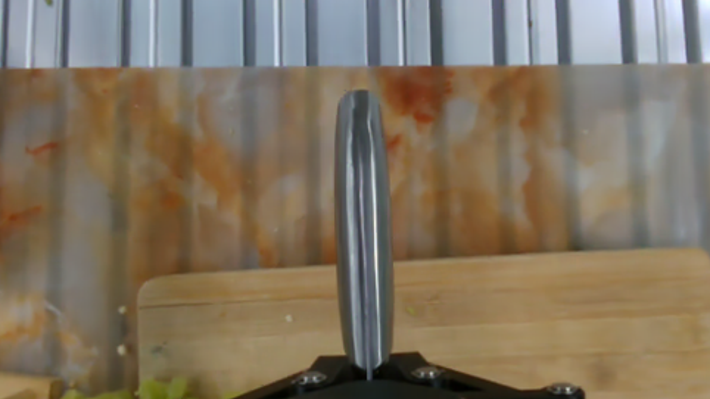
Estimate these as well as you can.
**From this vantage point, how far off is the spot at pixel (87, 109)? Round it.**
About 17 inches from the camera.

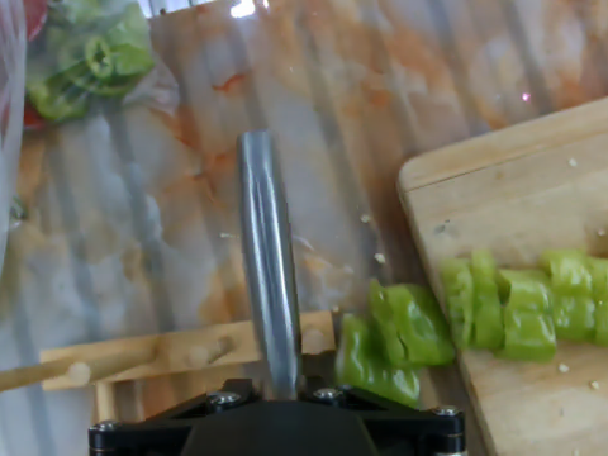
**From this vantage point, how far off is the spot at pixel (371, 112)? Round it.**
About 13 inches from the camera.

